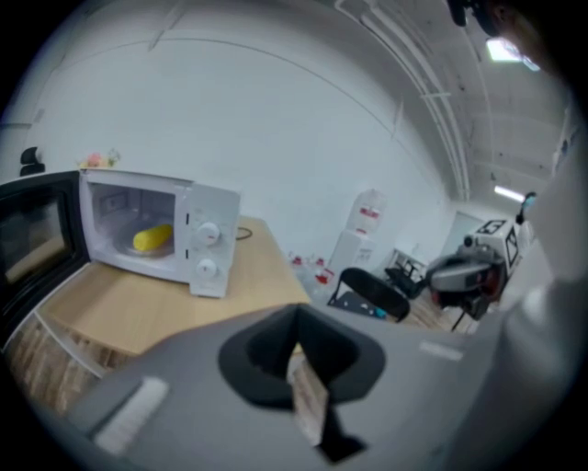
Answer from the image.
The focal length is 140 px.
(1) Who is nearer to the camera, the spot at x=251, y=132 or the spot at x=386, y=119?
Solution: That would be the spot at x=251, y=132.
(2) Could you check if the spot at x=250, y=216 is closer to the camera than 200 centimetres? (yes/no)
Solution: yes
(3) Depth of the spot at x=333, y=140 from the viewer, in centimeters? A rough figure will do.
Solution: Its depth is about 106 centimetres.
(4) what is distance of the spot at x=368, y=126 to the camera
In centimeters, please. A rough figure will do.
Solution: 112 centimetres, roughly.
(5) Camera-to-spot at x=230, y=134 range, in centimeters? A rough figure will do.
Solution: Approximately 78 centimetres.
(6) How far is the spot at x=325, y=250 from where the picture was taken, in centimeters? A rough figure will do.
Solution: Somewhere near 146 centimetres.
